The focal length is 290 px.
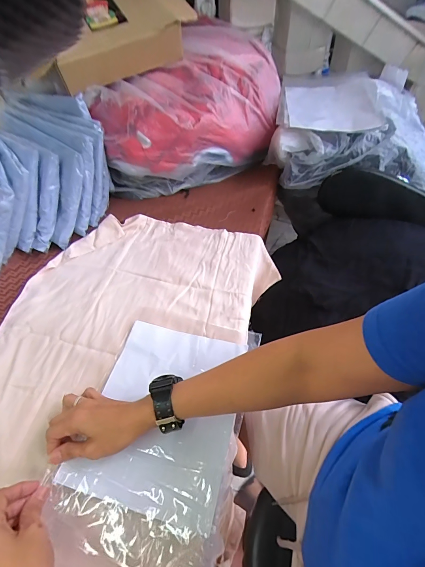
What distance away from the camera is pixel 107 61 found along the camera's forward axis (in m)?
0.64

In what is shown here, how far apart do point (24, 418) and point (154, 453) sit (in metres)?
0.21

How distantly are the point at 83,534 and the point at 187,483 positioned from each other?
12.9 cm

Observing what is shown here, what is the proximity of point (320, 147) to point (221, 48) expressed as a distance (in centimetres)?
32.9

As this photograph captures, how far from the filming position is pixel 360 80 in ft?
2.60

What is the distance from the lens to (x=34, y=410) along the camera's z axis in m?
0.44

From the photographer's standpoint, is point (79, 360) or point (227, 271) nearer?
point (79, 360)

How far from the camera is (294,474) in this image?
450 millimetres

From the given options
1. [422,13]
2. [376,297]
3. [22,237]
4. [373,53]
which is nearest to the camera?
[376,297]

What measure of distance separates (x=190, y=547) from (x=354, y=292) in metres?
0.47

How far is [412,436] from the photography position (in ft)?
0.77

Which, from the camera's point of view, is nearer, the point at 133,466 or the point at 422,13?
the point at 133,466

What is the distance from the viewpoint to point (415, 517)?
0.730ft

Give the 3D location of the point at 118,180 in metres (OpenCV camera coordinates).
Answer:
(-0.230, -0.252, 0.710)

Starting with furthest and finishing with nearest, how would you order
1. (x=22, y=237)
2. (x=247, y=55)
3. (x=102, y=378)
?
(x=247, y=55), (x=22, y=237), (x=102, y=378)

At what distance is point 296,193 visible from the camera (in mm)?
745

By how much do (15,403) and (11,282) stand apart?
0.902 ft

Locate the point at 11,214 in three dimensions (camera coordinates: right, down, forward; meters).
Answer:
(-0.372, -0.127, 0.536)

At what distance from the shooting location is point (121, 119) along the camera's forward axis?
1.967 ft

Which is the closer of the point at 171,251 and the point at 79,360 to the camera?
the point at 79,360

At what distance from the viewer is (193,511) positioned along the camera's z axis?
1.155 feet

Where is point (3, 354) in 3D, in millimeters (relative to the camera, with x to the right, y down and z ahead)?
(-358, 121, 497)

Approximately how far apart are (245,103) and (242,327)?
1.735ft
